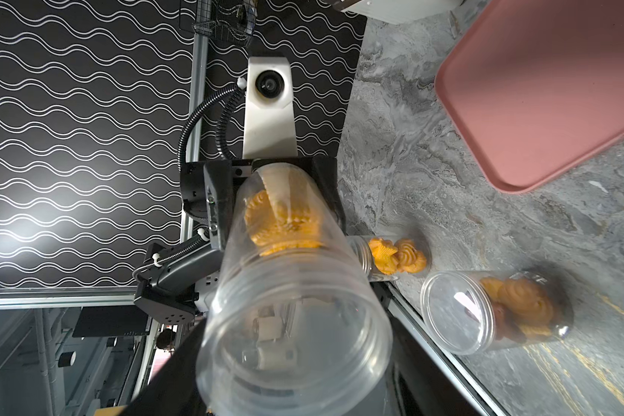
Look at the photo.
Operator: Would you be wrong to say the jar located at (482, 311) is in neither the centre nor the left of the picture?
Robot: no
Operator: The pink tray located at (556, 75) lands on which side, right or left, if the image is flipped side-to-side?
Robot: left
